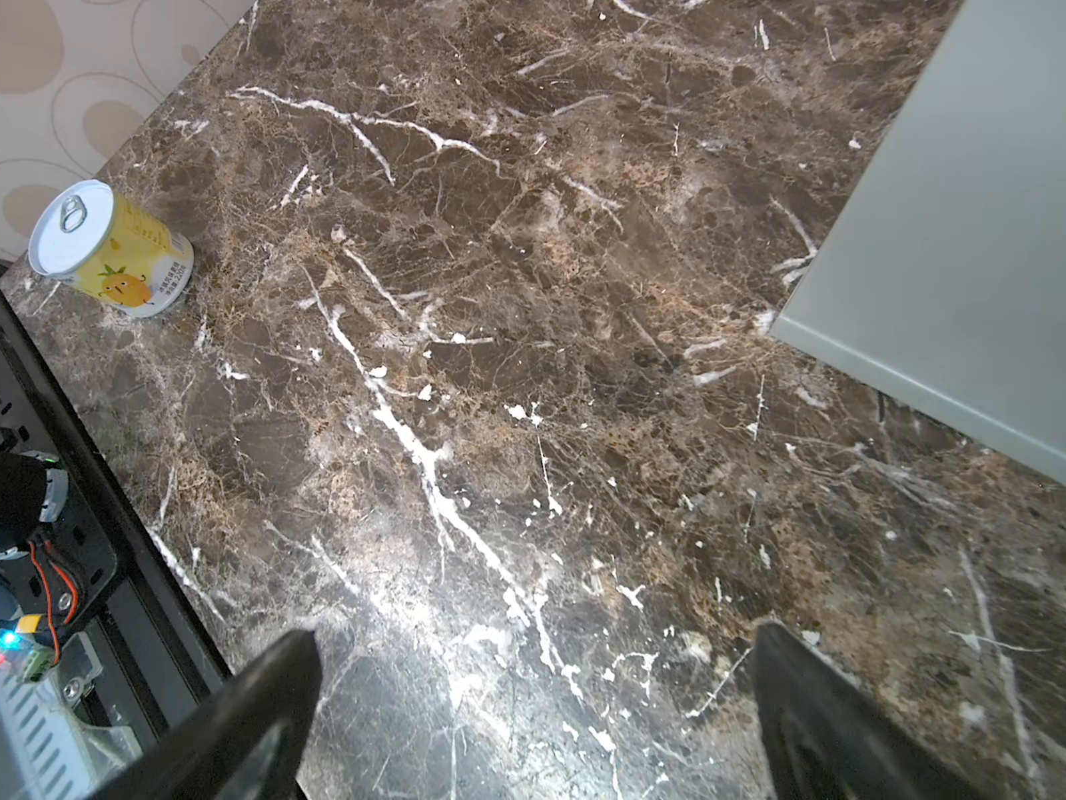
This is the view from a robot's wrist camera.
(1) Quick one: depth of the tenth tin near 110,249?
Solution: Close to 12.5in.
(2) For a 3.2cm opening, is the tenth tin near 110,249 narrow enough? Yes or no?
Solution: no
